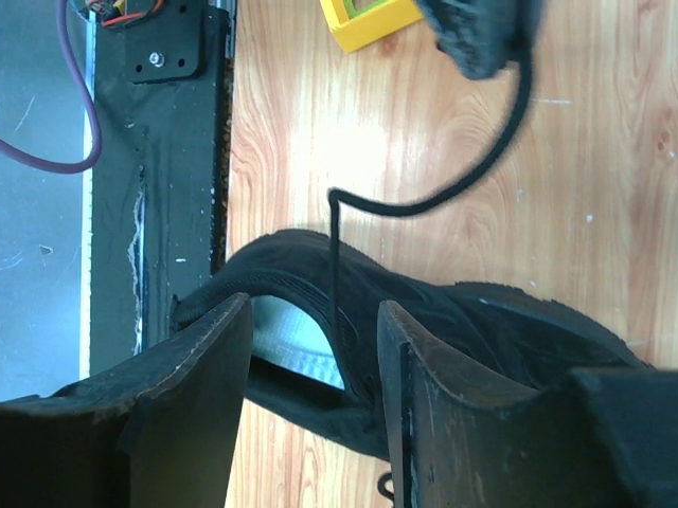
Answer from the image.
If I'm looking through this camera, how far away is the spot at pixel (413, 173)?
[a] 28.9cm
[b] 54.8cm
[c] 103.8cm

a

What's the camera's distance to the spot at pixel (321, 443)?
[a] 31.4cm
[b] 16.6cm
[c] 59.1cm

a

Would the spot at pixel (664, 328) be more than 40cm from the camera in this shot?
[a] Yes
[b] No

b

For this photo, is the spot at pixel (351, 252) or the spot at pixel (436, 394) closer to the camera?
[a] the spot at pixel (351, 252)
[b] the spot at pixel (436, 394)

b

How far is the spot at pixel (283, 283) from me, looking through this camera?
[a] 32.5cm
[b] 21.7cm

b

